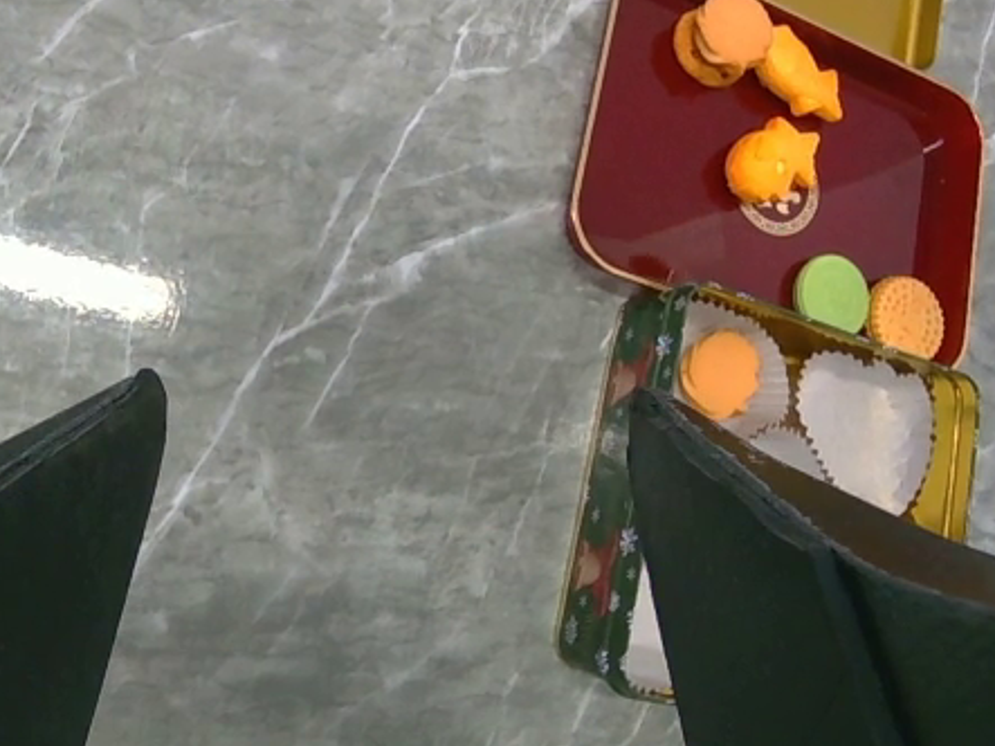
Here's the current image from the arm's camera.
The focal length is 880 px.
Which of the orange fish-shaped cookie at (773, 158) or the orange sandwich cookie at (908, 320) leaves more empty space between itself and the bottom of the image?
the orange fish-shaped cookie
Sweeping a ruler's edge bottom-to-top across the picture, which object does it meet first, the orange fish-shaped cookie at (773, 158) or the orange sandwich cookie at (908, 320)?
the orange sandwich cookie
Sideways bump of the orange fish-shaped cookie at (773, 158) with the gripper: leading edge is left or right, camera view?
right
